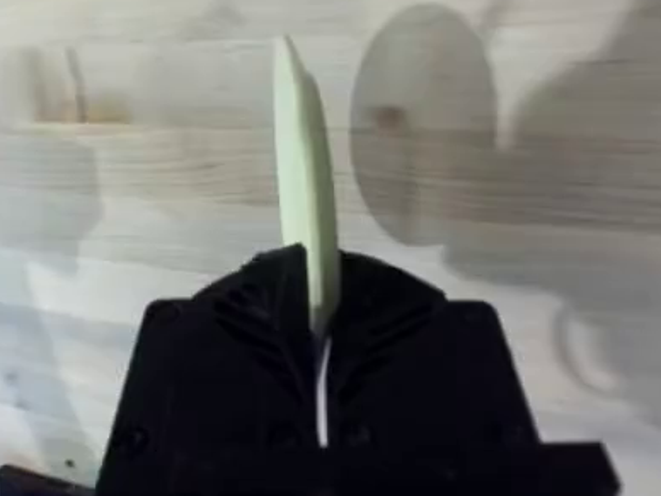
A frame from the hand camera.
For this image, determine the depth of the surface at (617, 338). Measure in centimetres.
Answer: From the viewpoint of this photo, the surface at (617, 338) is 30.3 cm away.
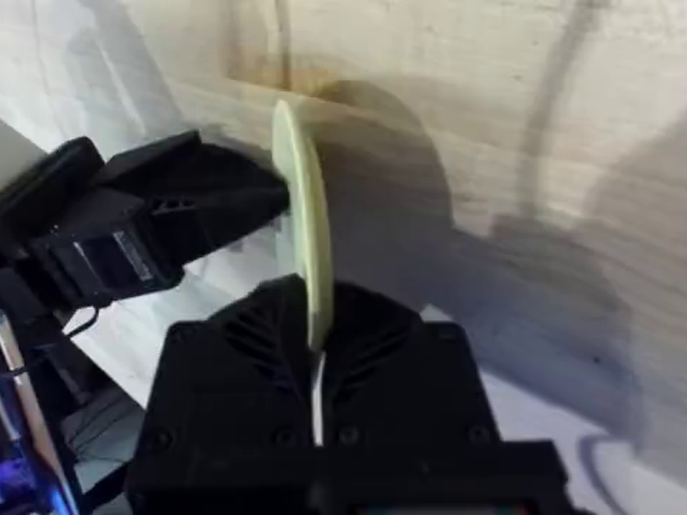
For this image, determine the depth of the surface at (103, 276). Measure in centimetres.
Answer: From the viewpoint of this photo, the surface at (103, 276) is 21.4 cm away.
